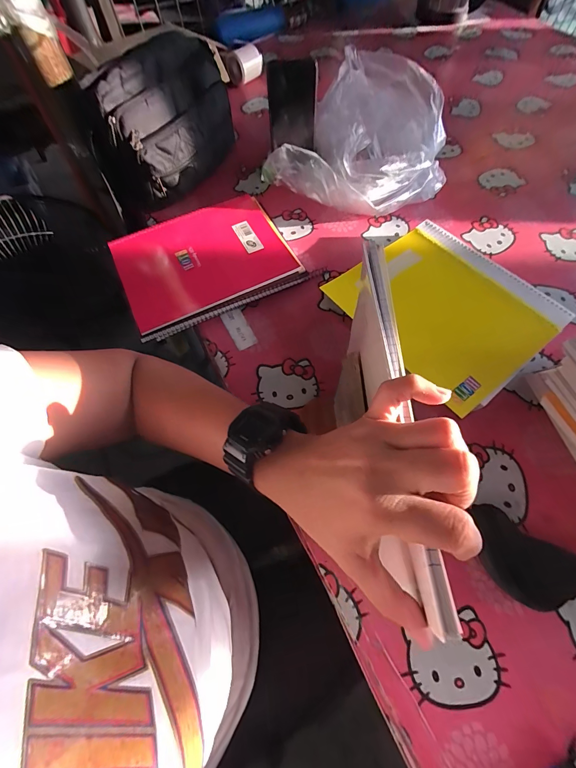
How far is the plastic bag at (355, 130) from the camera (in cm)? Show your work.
Endpoints: (263, 172), (444, 173)
Real span ≈ 32.8 cm
Span in the image = √((444 − 263)² + (173 − 172)²) = 181 px
Focal length ≈ 320 px
Distance = focal length × real span ÷ span in the image = 320 × 32.8 ÷ 181 = 58.0 cm
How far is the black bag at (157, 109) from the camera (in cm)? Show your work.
Endpoints: (123, 52), (193, 190)
Real span ≈ 26.0 cm
Span in the image = √((193 − 123)² + (190 − 52)²) = 155 px
Distance = focal length × real span ÷ span in the image = 320 × 26.0 ÷ 155 = 53.7 cm
